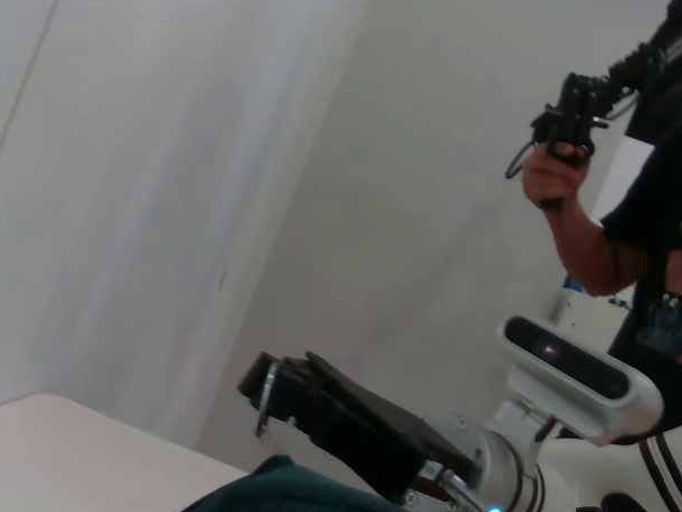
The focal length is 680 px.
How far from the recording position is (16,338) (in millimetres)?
648

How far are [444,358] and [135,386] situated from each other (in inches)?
30.25

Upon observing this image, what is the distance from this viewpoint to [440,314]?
158.2 centimetres

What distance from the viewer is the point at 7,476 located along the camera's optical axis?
55.6 cm

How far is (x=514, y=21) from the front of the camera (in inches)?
61.29

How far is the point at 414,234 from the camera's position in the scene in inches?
62.36

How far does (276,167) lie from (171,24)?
657 mm

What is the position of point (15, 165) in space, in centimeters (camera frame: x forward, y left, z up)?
(53.9, 25.4, 7.1)

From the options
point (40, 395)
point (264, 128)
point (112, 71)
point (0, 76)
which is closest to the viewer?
point (0, 76)

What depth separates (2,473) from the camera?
557mm

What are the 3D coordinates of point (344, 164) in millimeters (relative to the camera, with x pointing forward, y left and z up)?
(1600, -8, 215)

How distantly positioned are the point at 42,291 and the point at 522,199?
114.9 cm

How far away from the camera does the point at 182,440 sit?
151.1 cm

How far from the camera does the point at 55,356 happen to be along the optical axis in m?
0.744

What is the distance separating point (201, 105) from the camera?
0.853 metres

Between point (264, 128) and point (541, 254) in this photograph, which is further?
point (541, 254)

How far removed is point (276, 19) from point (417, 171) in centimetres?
65.3

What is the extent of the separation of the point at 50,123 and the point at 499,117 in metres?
1.180

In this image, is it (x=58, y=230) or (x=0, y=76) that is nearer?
(x=0, y=76)

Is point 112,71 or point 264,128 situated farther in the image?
point 264,128

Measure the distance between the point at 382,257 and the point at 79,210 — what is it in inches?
39.06

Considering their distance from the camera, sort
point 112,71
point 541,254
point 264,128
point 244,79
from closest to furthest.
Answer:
point 112,71, point 244,79, point 264,128, point 541,254

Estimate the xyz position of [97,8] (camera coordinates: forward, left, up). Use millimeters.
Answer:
(564, 199, 202)
